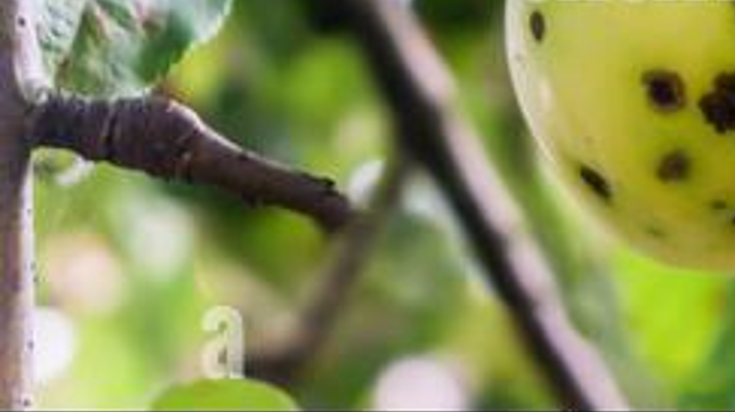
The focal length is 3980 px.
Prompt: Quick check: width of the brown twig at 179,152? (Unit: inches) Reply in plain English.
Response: Close to 0.4 inches.

